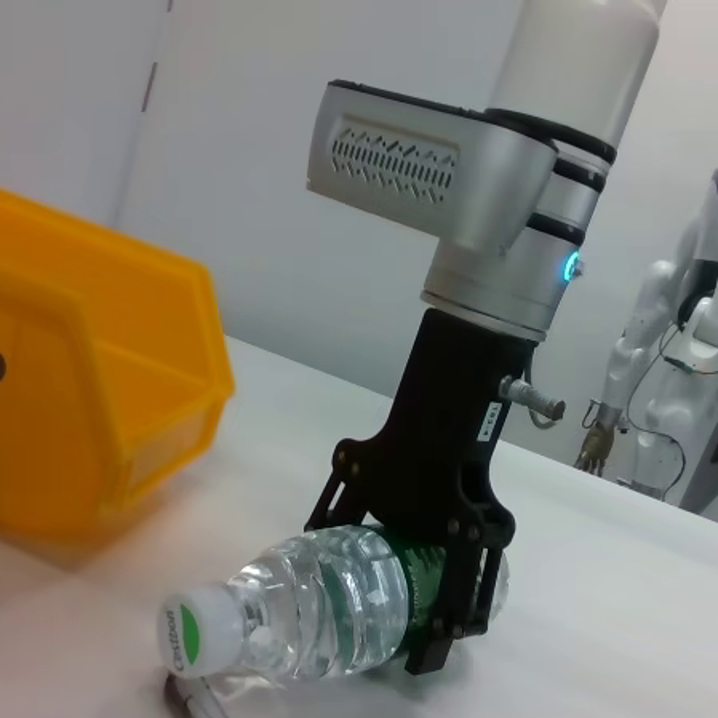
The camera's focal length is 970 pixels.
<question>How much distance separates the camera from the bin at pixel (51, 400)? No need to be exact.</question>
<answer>418 millimeters</answer>
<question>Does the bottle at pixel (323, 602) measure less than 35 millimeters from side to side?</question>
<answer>No</answer>
